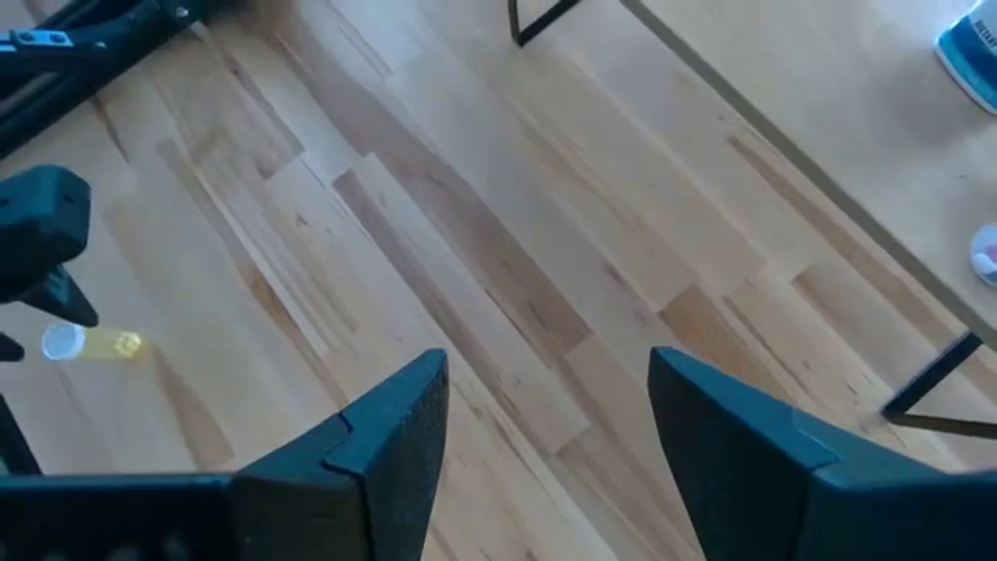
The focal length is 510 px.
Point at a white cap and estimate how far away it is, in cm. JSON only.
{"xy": [63, 342], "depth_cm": 34.3}
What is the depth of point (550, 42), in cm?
42.4
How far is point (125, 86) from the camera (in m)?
0.450
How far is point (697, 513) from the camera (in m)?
0.086
